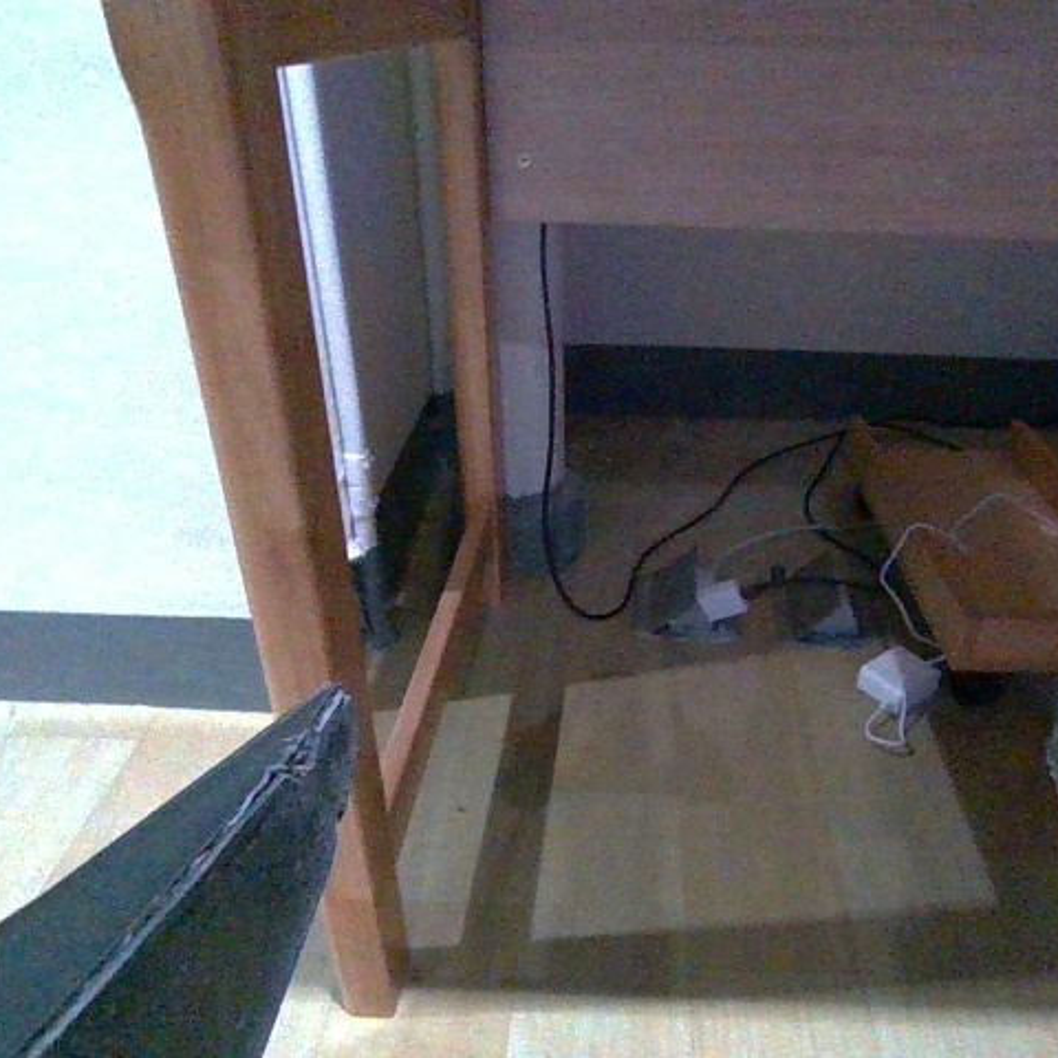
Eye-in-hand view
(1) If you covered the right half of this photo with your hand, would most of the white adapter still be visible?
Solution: no
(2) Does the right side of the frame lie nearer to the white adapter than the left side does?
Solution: yes
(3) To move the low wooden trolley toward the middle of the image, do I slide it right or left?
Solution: left
